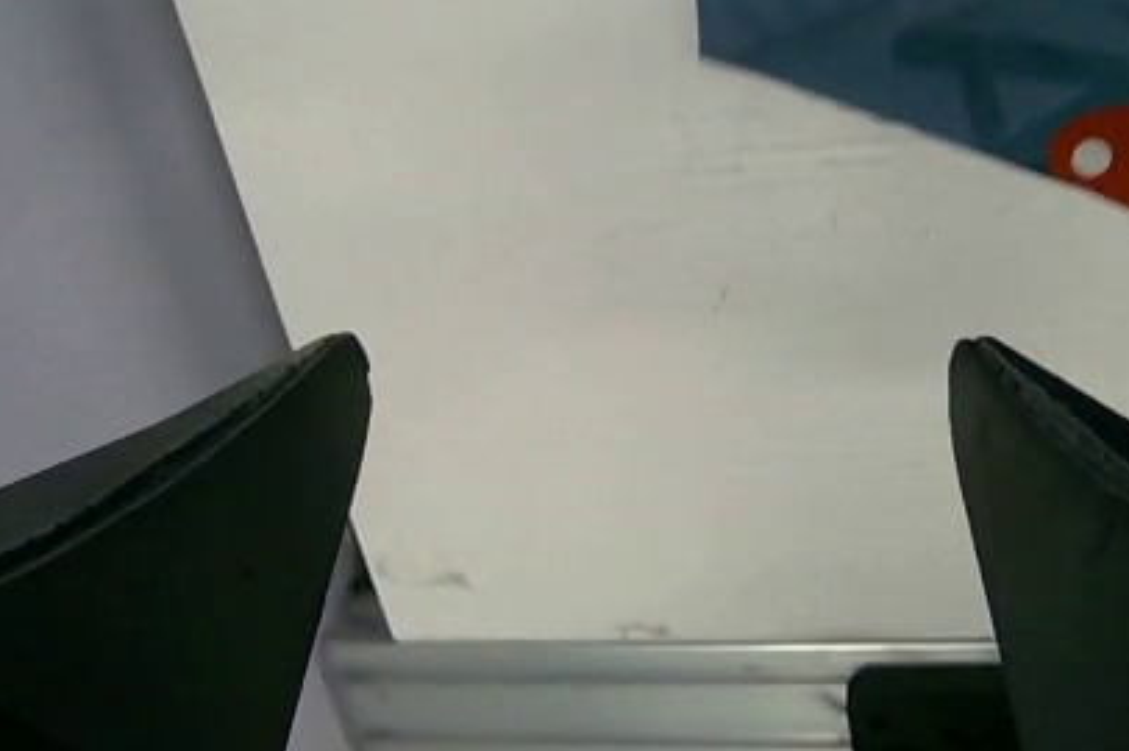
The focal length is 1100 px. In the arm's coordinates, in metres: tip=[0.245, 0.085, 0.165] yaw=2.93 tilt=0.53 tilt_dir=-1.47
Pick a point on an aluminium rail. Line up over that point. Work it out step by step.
Aluminium rail: at (652, 691)
Spot straight below the gripper: (787, 91)
Offset right in the picture ≈ -0.041 m
Offset up in the picture ≈ -0.218 m
Picture right, in the arm's axes = (cos(yaw), sin(yaw)) = (cos(2.93), sin(2.93)) = (-0.978, 0.210)
Picture up, in the arm's axes = (-sin(yaw), cos(yaw)) = (-0.210, -0.978)
Move = offset right × picture right + offset up × picture up = -0.041 × (-0.978, 0.210) + (-0.218) × (-0.210, -0.978) = (0.086, 0.205) m
New position = tip + move = (0.245, 0.085) + (0.086, 0.205) = (0.331, 0.290) m
Length of the move = √(0.086² + 0.205²) = 0.222 m
Lined up already (within 0.02 m)? 0.222 ≥ 0.02, so no
